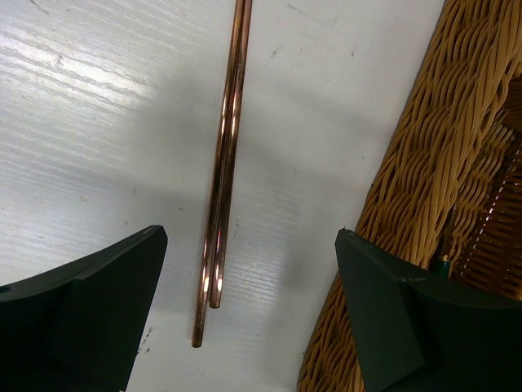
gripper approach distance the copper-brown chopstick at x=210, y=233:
24 millimetres
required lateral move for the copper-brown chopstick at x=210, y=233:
left
